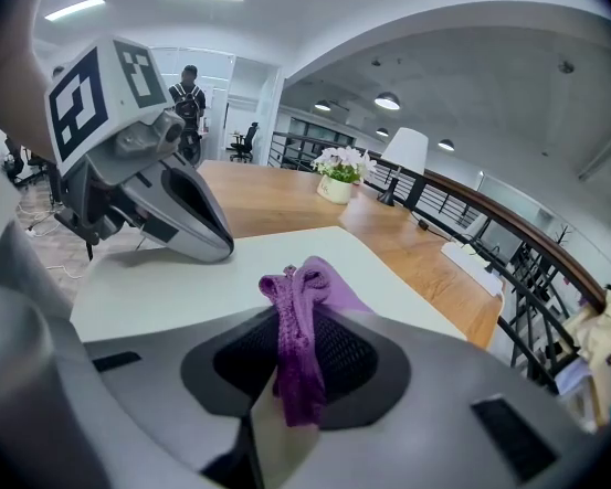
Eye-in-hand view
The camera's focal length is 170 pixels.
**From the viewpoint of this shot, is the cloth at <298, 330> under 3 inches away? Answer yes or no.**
No.

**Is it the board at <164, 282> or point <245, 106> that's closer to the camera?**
The board at <164, 282>.

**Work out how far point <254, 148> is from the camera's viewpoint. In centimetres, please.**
399.0 centimetres.

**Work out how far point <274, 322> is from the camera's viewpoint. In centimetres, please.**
9.7 centimetres.

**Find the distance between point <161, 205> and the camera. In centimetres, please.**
9.4 centimetres.

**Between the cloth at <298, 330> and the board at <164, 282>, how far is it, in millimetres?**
113 millimetres.

